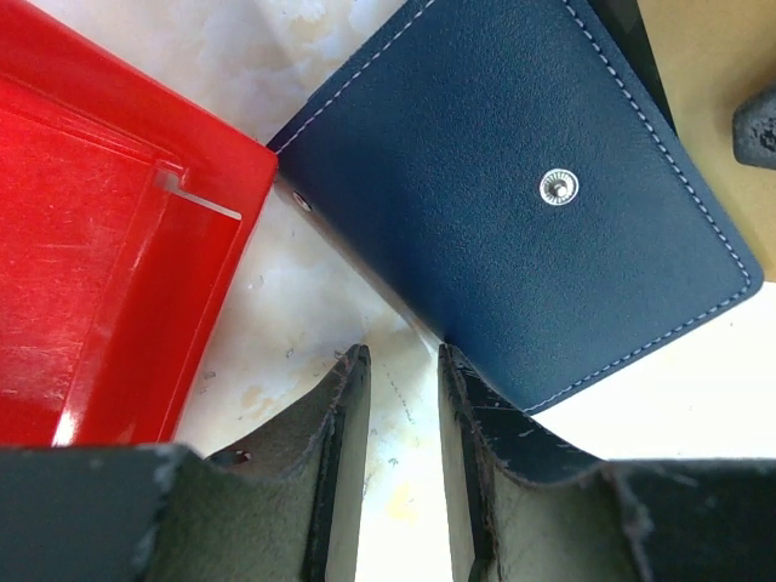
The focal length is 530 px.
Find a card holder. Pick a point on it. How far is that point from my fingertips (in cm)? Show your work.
Where the fingertips would meet: pixel (402, 359), depth ≈ 14.9 cm
Card holder: pixel (485, 160), depth ≈ 12.6 cm
Ahead = object depth - fingertip depth = 12.6 - 14.9 = -2.3 cm
Right of the fingertips ≈ 2.0 cm
Down from the fingertips ≈ -5.1 cm
Straight-line distance = √(ahead² + right² + down²) = √((-2.3)² + 2.0² + (-5.1)²) = 5.9 cm
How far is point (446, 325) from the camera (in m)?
0.144
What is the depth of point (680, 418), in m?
0.188
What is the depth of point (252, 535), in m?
0.051
